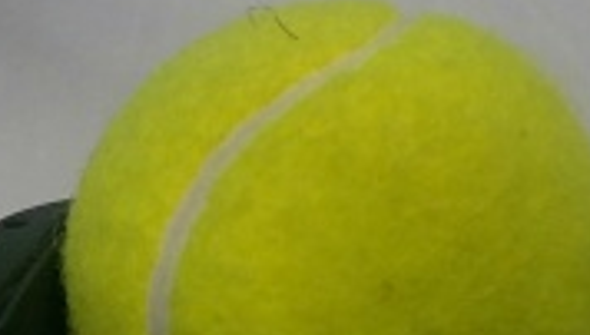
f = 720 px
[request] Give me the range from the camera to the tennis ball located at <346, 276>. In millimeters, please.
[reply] 58 mm.
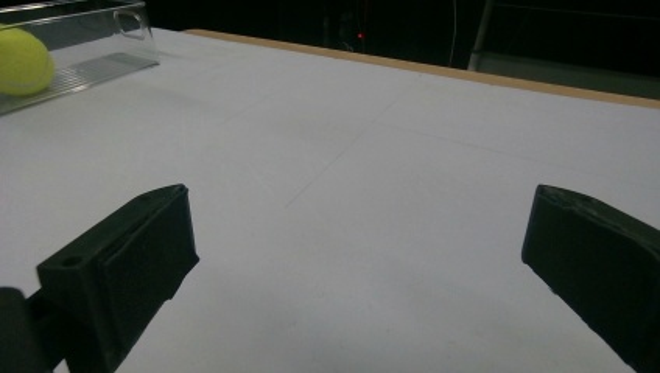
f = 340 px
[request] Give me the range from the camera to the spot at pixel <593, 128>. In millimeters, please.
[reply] 298 mm.
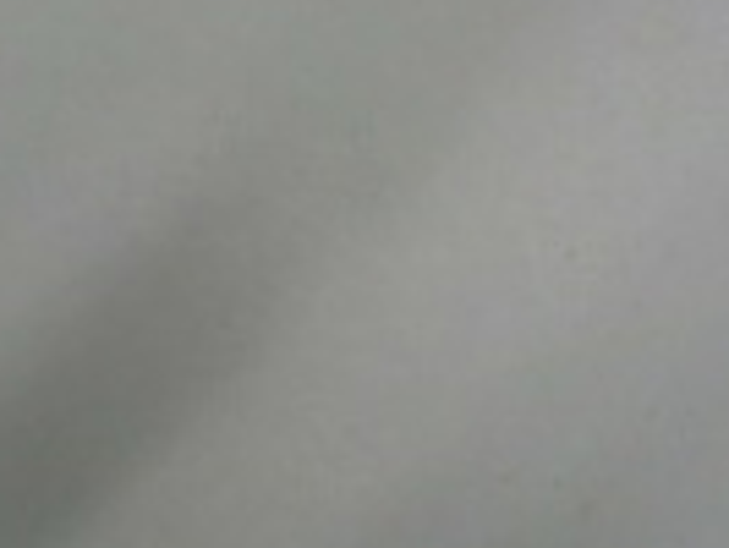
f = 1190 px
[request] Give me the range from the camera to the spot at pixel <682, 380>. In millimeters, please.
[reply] 192 mm.
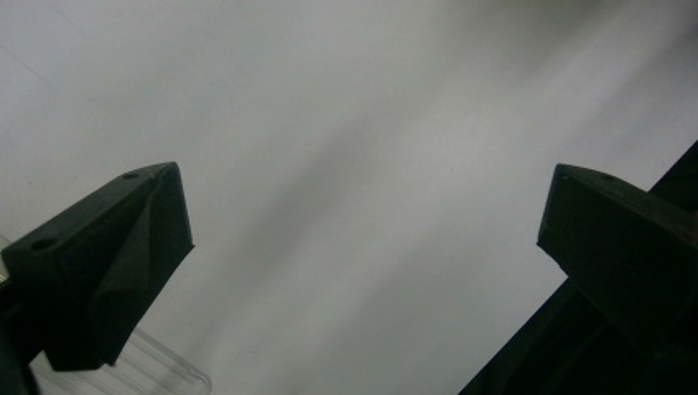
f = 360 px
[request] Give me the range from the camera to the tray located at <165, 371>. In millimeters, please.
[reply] 193 mm.
